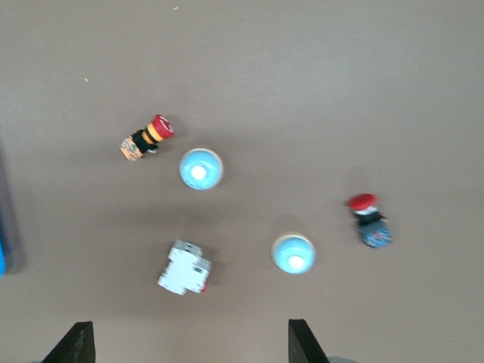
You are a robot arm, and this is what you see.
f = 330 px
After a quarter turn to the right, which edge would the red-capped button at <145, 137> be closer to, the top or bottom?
top
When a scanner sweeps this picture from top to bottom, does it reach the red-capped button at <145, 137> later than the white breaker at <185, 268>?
no
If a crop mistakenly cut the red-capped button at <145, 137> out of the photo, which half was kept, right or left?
right
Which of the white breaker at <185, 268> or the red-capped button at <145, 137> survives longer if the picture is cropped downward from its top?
the white breaker
